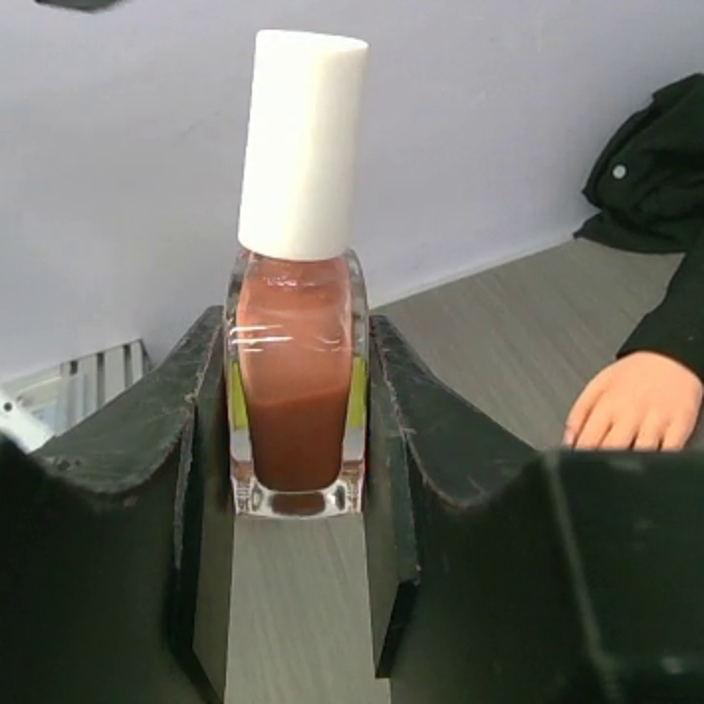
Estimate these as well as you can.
Which one is physically bigger: the polish bottle, or the white cap? Answer in a sentence.
Answer: The polish bottle is the larger one.
Before the grasp: does the polish bottle fit within a 30 mm grip aperture? Yes or no?
Answer: Yes
How much is the width of the white cap? Answer in a sentence.
Answer: It measures about 15 mm.
